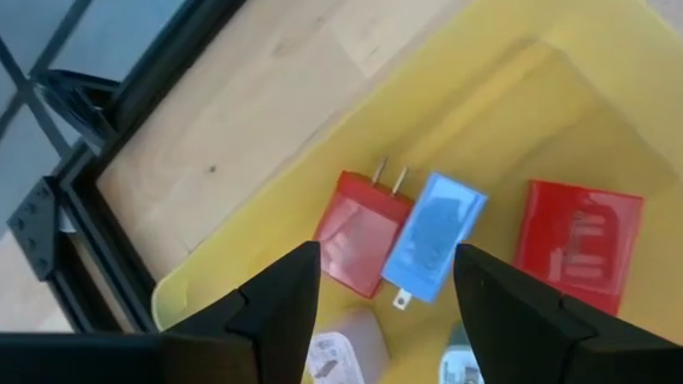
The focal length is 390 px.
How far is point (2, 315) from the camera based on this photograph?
362 millimetres

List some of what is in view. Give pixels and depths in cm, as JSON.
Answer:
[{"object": "red plug block", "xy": [358, 232], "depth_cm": 20.4}]

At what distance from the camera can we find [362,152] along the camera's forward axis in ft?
0.70

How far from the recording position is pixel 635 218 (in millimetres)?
159

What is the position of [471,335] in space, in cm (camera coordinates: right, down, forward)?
(3.2, 3.5, 9.3)

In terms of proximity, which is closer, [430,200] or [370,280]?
[430,200]

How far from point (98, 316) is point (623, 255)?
13.83 inches

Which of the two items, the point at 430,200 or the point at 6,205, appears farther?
the point at 6,205

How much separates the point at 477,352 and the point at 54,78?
0.33 metres

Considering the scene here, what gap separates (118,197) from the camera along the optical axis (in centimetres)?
30.5

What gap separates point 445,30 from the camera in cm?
15.0

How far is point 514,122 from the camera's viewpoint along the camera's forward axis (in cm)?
20.1

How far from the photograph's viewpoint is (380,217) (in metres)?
0.20

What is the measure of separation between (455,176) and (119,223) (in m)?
0.26

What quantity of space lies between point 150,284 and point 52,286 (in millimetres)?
87

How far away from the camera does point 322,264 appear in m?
0.21

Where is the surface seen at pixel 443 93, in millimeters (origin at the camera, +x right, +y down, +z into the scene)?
(56, -54, 211)

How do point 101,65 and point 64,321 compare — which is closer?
point 64,321
